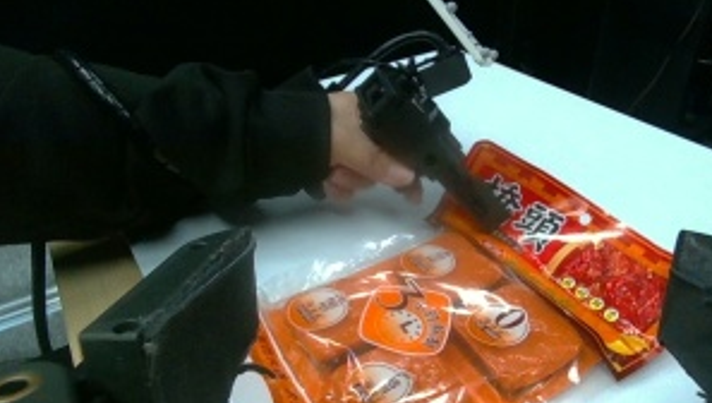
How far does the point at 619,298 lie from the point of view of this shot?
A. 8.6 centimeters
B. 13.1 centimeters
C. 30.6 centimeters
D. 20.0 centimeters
C
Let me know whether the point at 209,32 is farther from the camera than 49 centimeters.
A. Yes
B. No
A
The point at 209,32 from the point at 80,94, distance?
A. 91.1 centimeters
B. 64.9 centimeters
A
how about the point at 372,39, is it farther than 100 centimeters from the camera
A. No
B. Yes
B
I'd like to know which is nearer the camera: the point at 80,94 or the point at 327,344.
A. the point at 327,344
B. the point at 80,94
A
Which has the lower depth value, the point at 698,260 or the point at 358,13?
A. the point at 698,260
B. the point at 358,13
A
